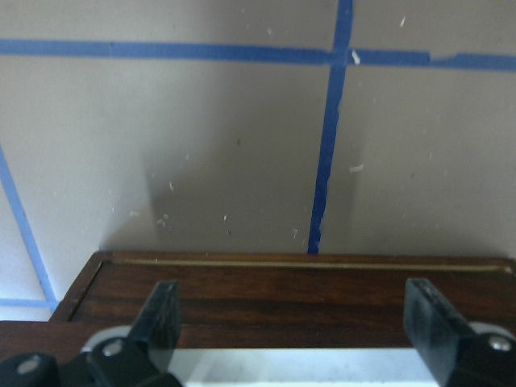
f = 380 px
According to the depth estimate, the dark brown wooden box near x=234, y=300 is 27.4 cm from the camera.
